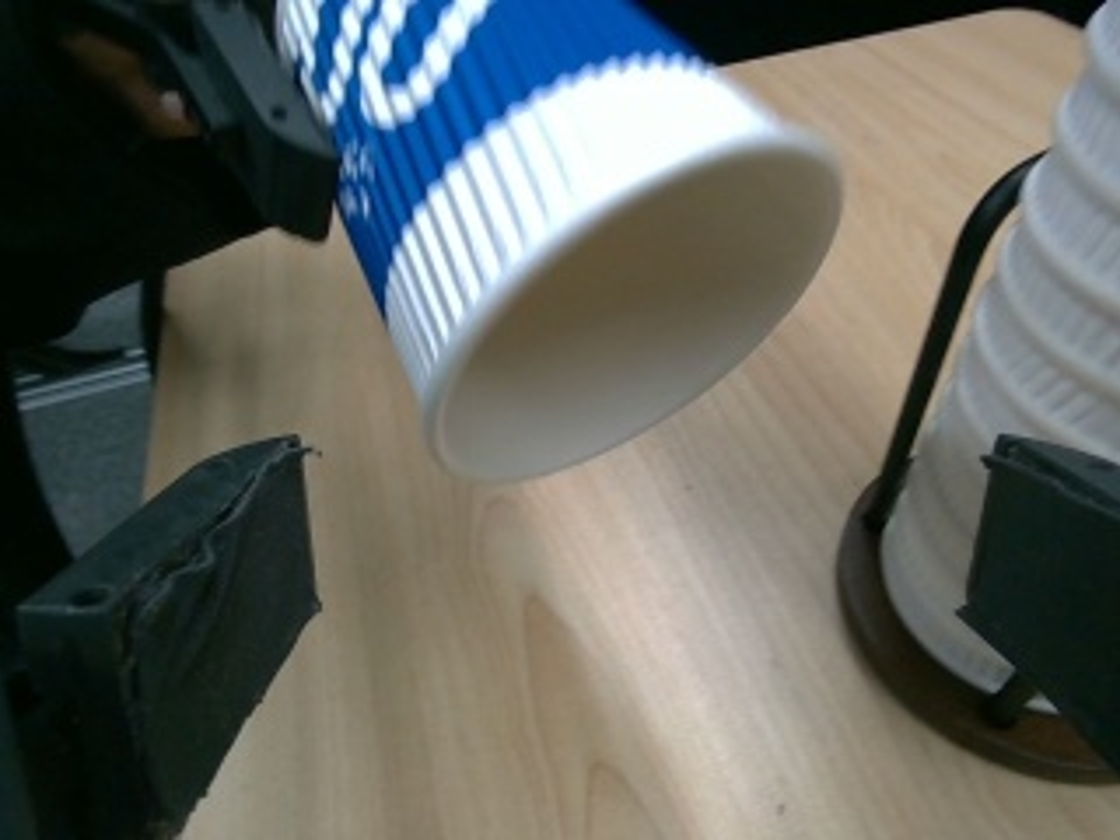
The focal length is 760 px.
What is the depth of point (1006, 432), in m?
0.155
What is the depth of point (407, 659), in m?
0.231
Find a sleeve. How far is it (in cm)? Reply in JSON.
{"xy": [15, 204], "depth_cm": 24.8}
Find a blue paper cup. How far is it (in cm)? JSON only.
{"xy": [586, 208], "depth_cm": 9.0}
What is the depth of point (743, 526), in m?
0.256
